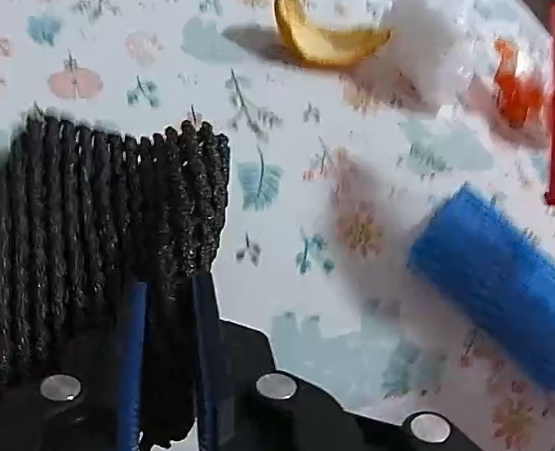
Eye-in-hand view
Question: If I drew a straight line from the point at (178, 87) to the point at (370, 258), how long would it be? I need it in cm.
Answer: Approximately 11.0 centimeters.

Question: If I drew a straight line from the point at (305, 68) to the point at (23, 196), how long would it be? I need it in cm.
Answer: Approximately 16.0 centimeters.

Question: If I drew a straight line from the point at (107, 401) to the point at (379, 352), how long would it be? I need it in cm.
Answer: Approximately 10.8 centimeters.

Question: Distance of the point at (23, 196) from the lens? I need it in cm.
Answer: Maybe 13.9 centimeters.

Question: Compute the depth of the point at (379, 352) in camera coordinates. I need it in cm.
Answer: The depth is 16.4 centimeters.

